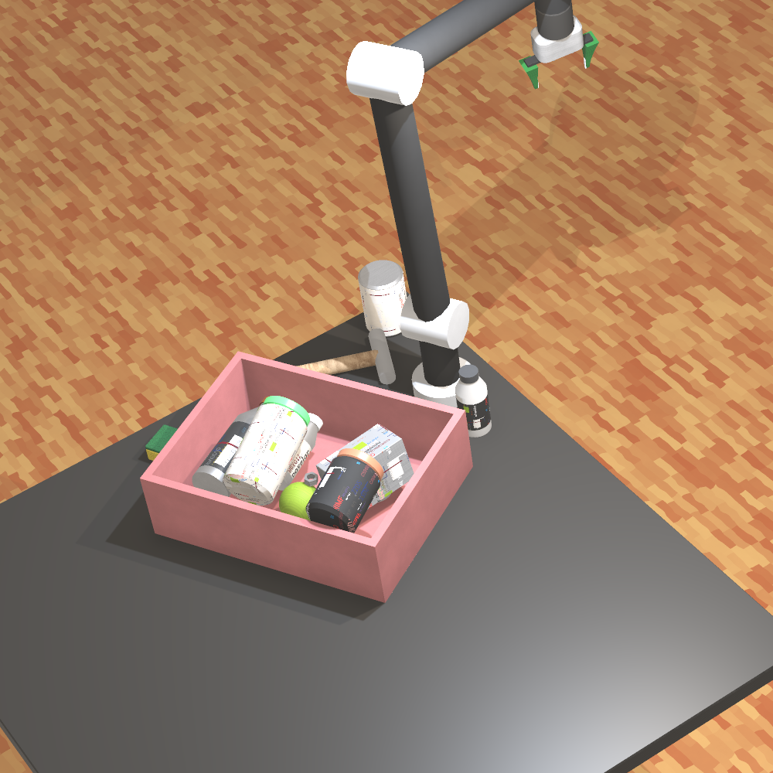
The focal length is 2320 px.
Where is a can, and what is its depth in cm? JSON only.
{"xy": [383, 295], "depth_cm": 376.9}
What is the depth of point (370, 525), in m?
3.519
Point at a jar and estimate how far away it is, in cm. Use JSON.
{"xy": [345, 490], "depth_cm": 335.9}
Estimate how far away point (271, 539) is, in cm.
343.2
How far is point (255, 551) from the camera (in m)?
3.472
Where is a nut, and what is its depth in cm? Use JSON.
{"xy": [311, 476], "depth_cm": 351.6}
